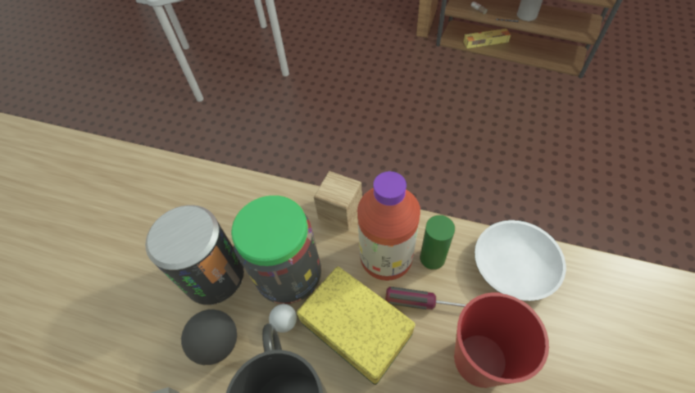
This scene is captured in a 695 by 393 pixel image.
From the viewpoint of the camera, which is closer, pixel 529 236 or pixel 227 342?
pixel 227 342

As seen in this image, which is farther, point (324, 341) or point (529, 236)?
point (529, 236)

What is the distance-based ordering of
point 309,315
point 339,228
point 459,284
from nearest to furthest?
point 309,315 < point 459,284 < point 339,228

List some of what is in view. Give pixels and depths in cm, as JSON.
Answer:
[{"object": "jar", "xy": [277, 248], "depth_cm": 40.2}, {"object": "cup", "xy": [499, 341], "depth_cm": 44.6}, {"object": "ball", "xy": [209, 336], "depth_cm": 42.3}, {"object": "block", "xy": [338, 200], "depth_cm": 50.5}]

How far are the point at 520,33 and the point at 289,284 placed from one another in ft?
6.156

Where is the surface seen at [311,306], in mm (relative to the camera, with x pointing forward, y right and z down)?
(453, -39, 118)

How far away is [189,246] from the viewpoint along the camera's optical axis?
41.8cm

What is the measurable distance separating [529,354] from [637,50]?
1.945m

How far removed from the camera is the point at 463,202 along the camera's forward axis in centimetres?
144.0

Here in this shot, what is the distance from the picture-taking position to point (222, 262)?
44.8cm

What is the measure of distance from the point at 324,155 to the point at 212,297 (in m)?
1.142

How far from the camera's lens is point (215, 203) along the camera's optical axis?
0.578 metres

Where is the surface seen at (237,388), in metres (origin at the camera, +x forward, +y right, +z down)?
(0.379, -0.099, 0.172)

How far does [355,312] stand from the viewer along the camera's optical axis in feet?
1.467

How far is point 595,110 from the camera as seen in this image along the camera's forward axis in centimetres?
163.7

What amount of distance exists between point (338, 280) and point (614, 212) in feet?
4.185

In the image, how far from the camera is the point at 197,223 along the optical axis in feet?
1.419

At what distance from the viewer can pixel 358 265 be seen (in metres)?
0.516
